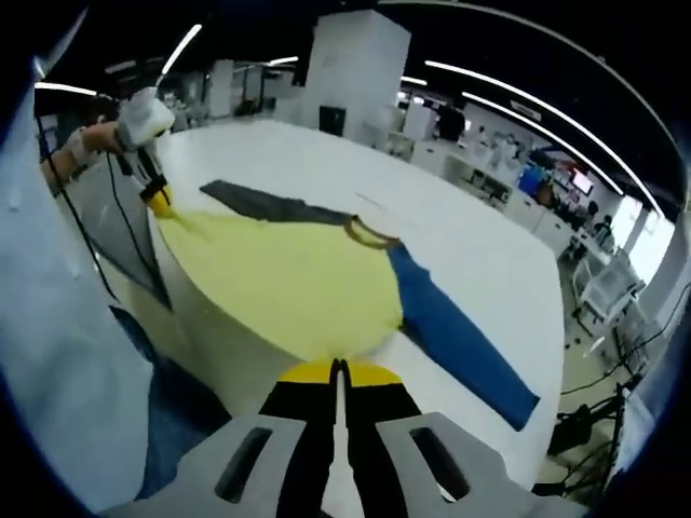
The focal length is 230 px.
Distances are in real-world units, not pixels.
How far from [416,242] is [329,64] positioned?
325.3 cm

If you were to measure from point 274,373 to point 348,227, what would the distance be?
13.95 inches

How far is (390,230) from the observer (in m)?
0.552

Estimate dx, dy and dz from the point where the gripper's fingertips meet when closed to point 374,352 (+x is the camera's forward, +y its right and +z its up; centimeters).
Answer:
(16.9, 3.4, -7.4)

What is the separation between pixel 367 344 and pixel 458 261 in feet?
1.103

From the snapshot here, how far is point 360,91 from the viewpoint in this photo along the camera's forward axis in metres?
2.402

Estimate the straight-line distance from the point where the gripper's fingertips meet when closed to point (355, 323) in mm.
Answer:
196

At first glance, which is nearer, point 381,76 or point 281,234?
point 281,234

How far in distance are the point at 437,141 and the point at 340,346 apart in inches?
116.74

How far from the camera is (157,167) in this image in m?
0.263

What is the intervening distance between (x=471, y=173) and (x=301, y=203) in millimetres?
4686

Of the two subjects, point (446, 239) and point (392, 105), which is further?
point (392, 105)

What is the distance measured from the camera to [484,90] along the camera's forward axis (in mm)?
4092

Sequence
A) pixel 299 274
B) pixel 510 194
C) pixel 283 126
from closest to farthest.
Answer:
pixel 299 274 → pixel 283 126 → pixel 510 194

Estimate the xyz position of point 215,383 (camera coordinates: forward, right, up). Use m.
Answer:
(0.218, -0.153, -0.152)

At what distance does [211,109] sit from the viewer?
5001 mm

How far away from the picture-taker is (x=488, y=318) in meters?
0.372

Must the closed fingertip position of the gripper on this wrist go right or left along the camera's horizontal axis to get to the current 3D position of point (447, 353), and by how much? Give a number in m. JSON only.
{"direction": "right", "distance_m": 0.151}

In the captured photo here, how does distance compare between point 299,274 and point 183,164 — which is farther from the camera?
point 183,164

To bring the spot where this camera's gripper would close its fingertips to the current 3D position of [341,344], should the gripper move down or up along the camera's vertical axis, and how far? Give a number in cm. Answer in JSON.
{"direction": "down", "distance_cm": 5.6}

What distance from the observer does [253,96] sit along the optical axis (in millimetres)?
5707

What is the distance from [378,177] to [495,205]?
3.626 m

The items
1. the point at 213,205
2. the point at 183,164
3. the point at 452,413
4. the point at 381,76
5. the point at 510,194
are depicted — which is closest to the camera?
the point at 452,413

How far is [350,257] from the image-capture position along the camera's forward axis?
43.5 centimetres

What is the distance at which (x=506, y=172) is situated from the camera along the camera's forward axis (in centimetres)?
177.2

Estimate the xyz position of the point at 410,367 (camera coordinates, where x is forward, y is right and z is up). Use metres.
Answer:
(0.284, 0.097, -0.151)

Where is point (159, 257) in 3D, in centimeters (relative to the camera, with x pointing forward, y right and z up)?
(34.9, -36.0, 0.3)
